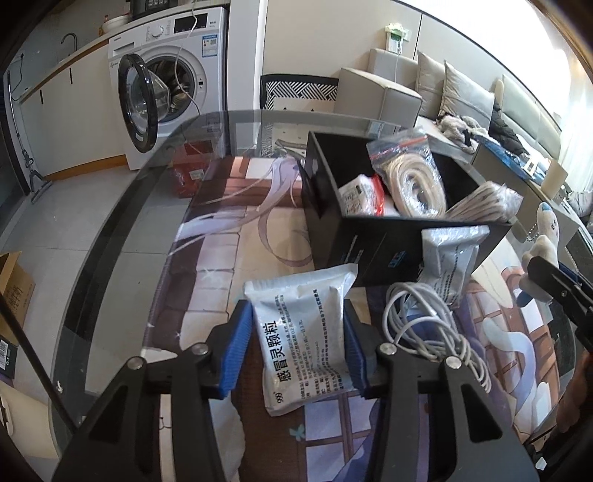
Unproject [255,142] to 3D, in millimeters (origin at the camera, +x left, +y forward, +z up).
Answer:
(72, 378, 187)

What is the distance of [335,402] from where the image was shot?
0.115m

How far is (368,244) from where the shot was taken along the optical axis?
0.132 m

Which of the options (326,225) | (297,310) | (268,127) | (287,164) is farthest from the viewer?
(268,127)

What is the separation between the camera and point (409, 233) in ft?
0.420

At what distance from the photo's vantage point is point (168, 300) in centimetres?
15.0

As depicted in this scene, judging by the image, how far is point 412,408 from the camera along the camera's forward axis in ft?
0.156

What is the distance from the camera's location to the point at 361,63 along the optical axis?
1121 millimetres

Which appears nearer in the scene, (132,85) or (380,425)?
(380,425)

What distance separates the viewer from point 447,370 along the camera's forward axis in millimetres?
60

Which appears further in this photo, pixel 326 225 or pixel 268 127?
pixel 268 127

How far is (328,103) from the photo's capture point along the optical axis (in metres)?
1.371

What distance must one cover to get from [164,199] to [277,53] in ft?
4.877

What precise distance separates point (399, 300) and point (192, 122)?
509 millimetres

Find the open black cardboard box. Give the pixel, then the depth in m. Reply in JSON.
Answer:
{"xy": [371, 241], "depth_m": 0.130}

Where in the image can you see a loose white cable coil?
(430,326)

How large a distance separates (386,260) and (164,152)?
0.366 m

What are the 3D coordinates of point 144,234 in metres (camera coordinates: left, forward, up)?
(0.151, 0.191, 0.012)

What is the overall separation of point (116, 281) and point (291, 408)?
17.6cm
